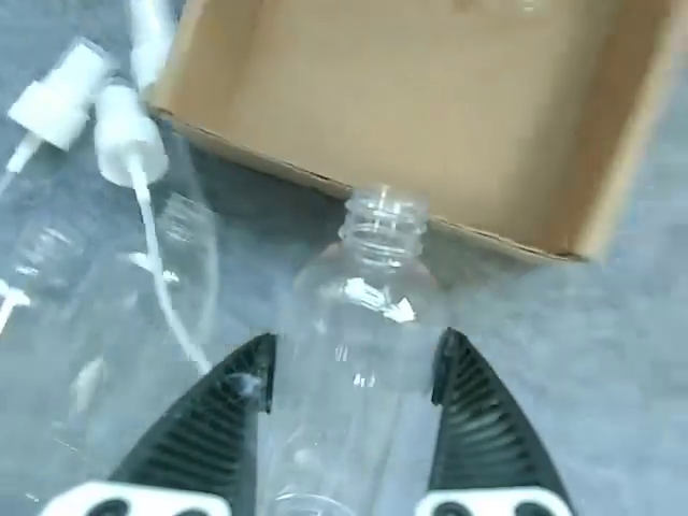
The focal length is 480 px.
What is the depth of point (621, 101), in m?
0.163
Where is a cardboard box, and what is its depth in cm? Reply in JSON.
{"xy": [512, 120], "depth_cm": 19.3}
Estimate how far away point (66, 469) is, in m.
0.191
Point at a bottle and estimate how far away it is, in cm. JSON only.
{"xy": [363, 321], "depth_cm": 12.2}
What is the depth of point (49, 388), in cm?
19.3
